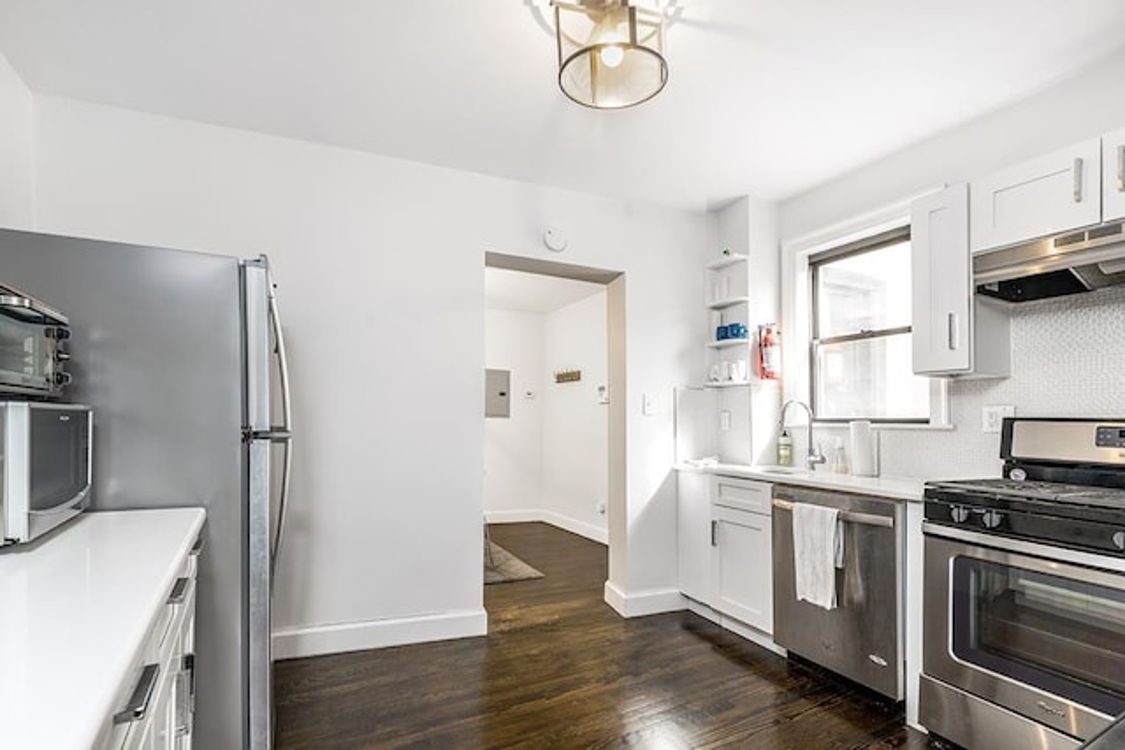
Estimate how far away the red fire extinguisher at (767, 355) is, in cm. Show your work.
Opposite edges: (769, 323), (769, 379)
True span ≈ 33.7 cm
Span in the image = 379 - 323 = 56 px
Focal length ≈ 590 px
Depth = focal length * true span / span in the image = 590 * 33.7 / 56 = 355.1 cm
